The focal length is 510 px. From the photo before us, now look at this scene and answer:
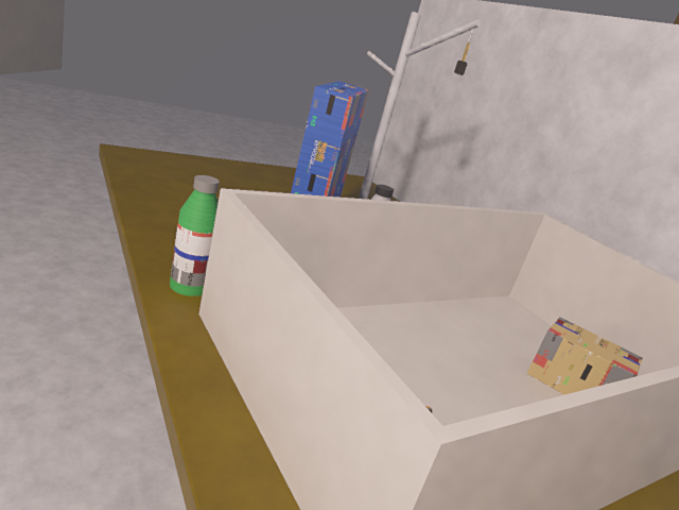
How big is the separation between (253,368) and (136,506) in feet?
2.515

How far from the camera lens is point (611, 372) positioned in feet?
2.150

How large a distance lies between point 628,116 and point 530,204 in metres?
0.241

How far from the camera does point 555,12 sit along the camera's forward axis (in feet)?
3.293

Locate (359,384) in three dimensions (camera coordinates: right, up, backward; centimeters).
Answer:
(1.4, -9.1, -36.0)

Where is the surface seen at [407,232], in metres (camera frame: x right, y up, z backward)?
(0.101, 0.033, -0.755)

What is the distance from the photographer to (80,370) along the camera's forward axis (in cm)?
138.3

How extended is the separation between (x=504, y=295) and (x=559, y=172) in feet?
0.865

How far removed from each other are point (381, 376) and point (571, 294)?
2.084 feet

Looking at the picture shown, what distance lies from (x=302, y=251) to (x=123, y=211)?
1.249 ft

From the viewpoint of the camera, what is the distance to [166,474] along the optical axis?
1.157m

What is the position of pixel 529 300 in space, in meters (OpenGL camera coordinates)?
(0.346, -0.082, -0.928)

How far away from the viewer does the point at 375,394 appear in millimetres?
345

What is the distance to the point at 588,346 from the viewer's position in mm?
679

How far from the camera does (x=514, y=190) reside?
1081mm

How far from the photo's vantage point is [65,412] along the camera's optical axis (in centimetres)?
124.3

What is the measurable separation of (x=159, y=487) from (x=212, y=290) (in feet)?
2.397

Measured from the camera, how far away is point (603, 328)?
2.669ft
